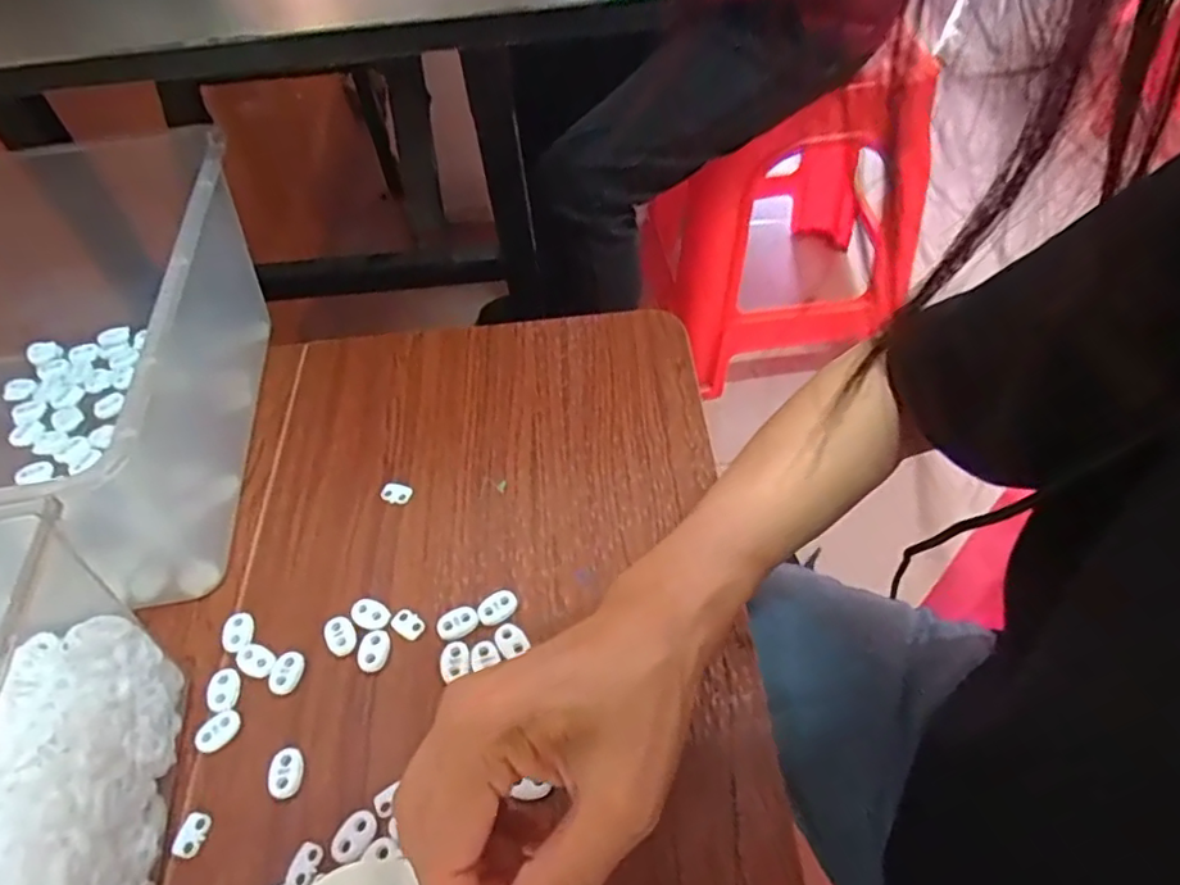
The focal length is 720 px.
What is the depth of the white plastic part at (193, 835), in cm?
34.5
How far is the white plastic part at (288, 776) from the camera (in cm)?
35.8
